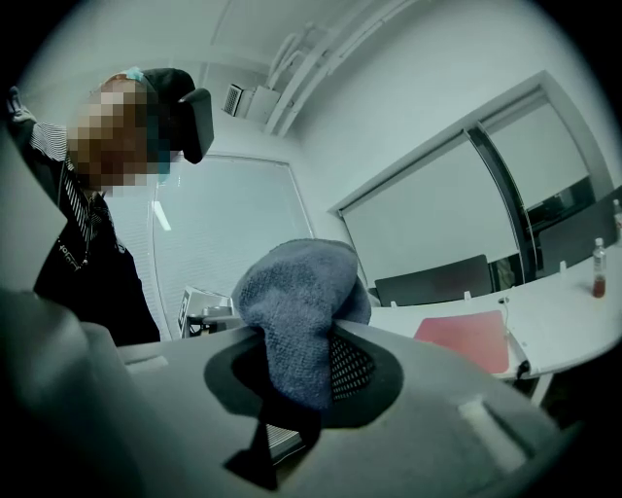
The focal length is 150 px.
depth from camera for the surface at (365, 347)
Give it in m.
0.06 meters
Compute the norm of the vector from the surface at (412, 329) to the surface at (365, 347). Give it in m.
0.76 meters
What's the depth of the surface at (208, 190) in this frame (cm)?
59 centimeters
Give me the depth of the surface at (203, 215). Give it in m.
0.55 meters
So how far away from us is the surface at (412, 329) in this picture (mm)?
563 millimeters
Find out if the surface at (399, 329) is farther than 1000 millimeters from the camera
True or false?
false
